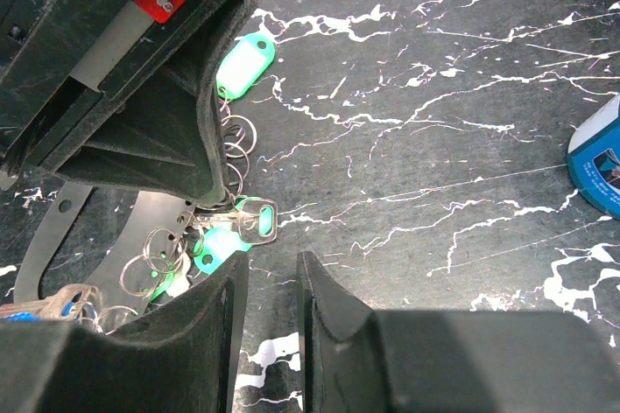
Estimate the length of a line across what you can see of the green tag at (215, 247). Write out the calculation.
True size ~ 2.7 cm
Endpoints: (195, 261), (238, 234)
Apparent size = sqrt((238 - 195)**2 + (261 - 234)**2) = 51 px
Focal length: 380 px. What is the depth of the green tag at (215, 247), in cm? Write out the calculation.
Depth = focal length * true size / apparent size = 380 * 2.7 / 51 = 20.1 cm
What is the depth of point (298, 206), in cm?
20.2
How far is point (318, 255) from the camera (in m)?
0.193
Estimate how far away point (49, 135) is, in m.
0.118
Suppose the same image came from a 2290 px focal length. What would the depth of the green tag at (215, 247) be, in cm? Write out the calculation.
Depth = focal length * true size / apparent size = 2290 * 2.7 / 51 = 121.2 cm
